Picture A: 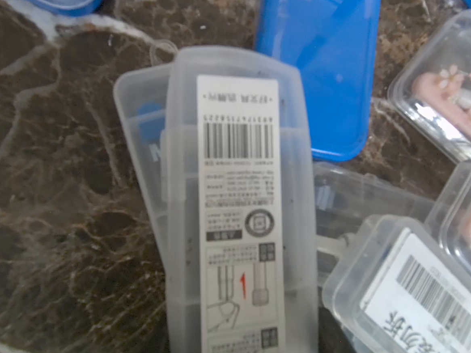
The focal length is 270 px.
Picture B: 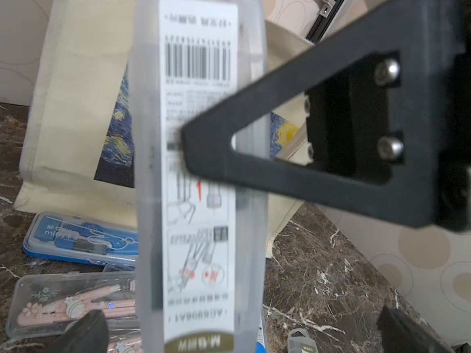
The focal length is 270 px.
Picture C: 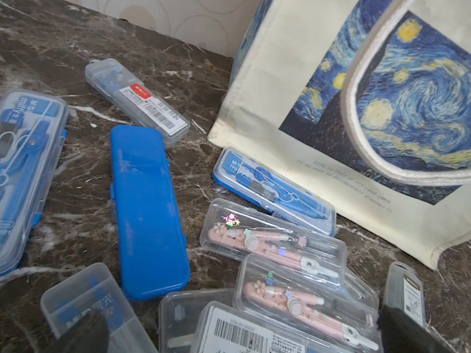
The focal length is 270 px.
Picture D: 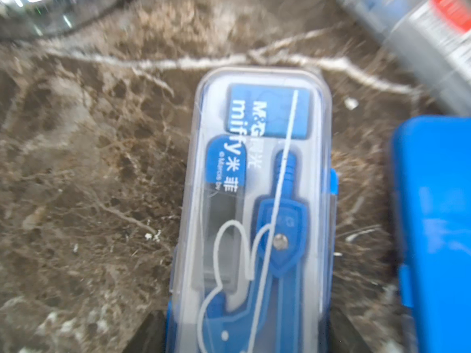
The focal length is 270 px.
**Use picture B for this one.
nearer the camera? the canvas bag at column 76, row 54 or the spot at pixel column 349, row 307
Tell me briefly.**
the canvas bag at column 76, row 54

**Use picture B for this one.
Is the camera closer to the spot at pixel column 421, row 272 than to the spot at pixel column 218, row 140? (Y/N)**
N

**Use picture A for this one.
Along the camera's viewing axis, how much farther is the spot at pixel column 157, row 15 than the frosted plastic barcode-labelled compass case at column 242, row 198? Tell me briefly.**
My estimate is 1.3 inches.

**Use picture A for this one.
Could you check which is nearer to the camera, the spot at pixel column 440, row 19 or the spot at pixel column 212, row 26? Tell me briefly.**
The spot at pixel column 212, row 26 sits closer.

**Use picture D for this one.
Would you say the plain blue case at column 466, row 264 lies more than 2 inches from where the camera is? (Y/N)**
Y

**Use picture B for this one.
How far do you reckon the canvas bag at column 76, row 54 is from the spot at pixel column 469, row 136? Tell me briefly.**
approx 10.5 inches

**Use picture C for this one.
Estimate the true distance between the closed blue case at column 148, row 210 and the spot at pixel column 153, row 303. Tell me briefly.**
Around 2.7 inches.

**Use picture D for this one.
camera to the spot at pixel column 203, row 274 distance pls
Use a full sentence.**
The spot at pixel column 203, row 274 sits about 3.4 inches away.

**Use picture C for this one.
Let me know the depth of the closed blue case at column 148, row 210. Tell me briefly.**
Looks like 9.3 inches.

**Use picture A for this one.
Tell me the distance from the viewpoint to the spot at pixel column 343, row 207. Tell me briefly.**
Looks like 4.8 inches.

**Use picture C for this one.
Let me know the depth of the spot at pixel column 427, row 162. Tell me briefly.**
11.9 inches or so.

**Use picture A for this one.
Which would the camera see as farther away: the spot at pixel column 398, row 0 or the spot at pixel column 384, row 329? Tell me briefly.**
I think the spot at pixel column 398, row 0.

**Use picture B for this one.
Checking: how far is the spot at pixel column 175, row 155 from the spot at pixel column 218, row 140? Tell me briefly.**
They're about 0.5 inches apart.

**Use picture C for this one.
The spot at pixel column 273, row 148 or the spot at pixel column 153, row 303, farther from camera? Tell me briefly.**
My answer is the spot at pixel column 273, row 148.

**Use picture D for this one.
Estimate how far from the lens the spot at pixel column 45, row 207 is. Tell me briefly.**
Looks like 5.1 inches.

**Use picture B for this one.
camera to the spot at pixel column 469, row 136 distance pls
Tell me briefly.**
I'd estimate 3.0 inches.

